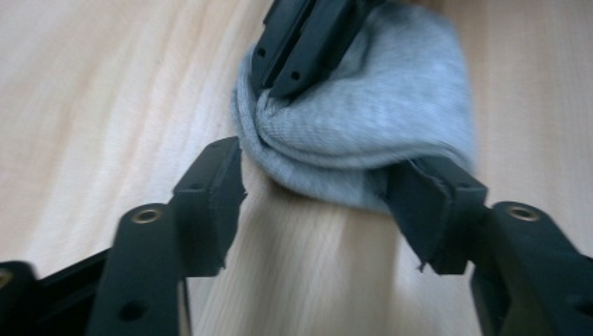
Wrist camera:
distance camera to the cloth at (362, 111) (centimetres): 8.3
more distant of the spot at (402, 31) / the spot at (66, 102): spot at (66, 102)
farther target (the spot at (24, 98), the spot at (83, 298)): spot at (24, 98)
